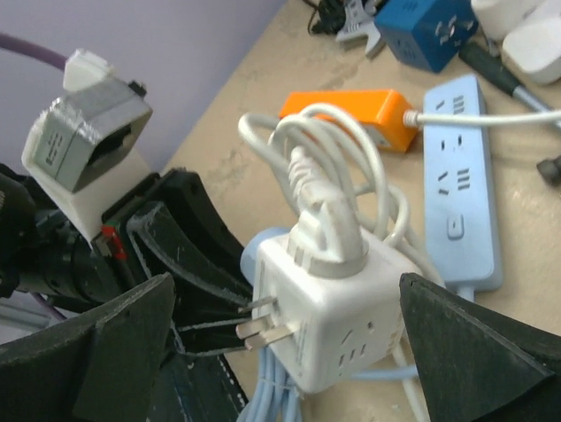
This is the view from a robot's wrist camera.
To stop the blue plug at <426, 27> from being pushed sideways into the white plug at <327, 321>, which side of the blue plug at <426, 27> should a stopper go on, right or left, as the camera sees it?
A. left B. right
A

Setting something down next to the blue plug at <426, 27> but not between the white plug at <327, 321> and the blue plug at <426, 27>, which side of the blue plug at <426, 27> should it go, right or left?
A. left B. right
B

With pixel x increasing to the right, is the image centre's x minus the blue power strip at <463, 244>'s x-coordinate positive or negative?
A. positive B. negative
B

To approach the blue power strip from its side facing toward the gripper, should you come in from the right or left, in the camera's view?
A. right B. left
B

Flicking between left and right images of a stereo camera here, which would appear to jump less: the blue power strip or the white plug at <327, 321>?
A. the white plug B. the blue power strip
B

